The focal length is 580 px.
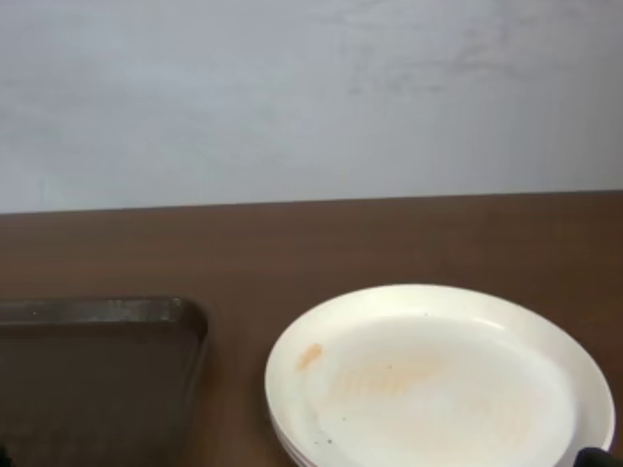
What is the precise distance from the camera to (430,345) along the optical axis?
1.220 feet

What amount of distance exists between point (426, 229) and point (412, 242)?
29mm

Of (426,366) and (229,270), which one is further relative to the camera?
(229,270)

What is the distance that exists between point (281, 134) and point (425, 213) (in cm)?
16.8

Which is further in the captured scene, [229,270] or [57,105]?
[57,105]

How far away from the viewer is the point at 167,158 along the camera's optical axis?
2.038 feet

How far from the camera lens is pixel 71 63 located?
0.578 meters

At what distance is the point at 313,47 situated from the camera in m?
0.560

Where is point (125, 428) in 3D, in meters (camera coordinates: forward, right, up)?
(0.334, -0.112, -0.117)

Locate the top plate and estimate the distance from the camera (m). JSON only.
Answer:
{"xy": [437, 398], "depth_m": 0.335}

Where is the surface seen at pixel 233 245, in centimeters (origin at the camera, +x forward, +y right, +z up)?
(54.5, -7.5, -1.2)

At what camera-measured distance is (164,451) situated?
31.7 centimetres

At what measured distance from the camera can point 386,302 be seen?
395 millimetres

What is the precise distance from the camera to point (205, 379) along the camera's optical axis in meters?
0.374

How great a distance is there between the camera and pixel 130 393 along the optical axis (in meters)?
0.363

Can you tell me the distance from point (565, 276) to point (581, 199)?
0.529ft

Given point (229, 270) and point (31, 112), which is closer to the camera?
point (229, 270)

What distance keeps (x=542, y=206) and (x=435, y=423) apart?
0.336 m
